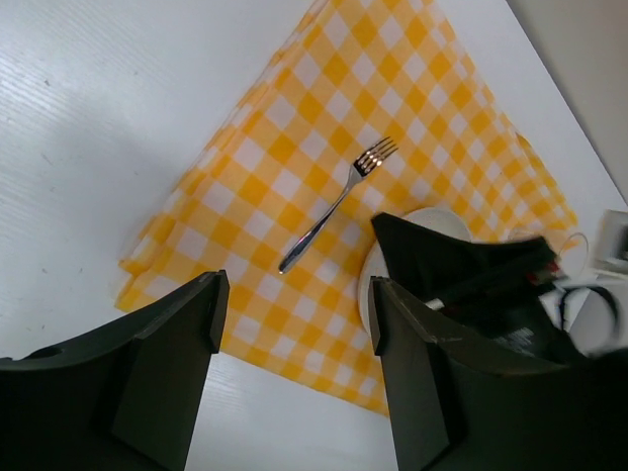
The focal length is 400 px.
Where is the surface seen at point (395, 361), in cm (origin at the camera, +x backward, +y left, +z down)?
(-11.2, -2.3, 3.6)

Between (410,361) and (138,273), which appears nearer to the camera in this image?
(410,361)

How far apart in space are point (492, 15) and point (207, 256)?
0.461 m

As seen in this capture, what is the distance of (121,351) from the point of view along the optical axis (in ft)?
0.253

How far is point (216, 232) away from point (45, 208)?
14.2cm

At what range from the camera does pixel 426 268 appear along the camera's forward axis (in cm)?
27.8

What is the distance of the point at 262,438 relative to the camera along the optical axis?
482 mm

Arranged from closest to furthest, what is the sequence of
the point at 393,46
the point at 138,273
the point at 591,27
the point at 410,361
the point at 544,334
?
1. the point at 410,361
2. the point at 544,334
3. the point at 138,273
4. the point at 393,46
5. the point at 591,27

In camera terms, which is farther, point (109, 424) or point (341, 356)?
point (341, 356)

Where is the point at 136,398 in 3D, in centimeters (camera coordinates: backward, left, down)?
(-8.1, 3.7, 3.4)

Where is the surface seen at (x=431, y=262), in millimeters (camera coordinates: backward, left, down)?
(-277, -82, 19)

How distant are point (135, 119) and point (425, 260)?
0.261 m

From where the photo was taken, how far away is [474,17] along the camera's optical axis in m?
0.488

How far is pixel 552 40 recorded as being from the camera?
54.3 cm

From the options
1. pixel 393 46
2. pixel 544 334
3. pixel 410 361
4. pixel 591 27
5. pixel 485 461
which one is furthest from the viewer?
pixel 591 27

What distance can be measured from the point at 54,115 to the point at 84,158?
37mm

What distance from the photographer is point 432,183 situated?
510mm

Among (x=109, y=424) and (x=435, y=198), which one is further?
(x=435, y=198)

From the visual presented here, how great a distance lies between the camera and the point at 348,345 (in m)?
0.503

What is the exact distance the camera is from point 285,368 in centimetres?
45.1

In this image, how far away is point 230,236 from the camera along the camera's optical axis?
393 millimetres

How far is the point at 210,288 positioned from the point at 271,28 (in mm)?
314

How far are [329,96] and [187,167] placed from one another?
0.160 m
